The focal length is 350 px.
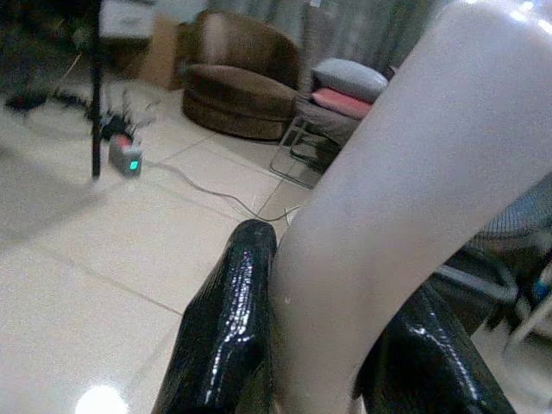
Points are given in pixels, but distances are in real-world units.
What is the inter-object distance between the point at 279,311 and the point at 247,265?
12mm

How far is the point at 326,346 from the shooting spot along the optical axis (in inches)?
2.51

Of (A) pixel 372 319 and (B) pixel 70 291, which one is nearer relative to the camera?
(A) pixel 372 319

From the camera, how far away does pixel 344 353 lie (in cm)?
6.4

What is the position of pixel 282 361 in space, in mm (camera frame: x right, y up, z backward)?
(1, -31, -69)

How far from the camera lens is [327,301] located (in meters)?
0.061

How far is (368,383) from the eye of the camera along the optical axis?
6.5cm

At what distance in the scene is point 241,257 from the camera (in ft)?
0.215

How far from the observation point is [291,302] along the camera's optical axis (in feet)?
0.214

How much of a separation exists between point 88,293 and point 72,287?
0.134 feet

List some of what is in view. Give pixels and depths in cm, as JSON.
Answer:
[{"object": "pale dustpan handle", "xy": [379, 216], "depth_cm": 5.7}]

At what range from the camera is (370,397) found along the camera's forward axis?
0.212ft

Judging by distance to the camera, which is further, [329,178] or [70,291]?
[70,291]

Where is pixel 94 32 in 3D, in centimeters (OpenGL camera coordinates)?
(-51.3, 48.2, -97.8)

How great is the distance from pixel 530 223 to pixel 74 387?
1.024m

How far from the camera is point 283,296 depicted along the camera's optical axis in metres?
0.066
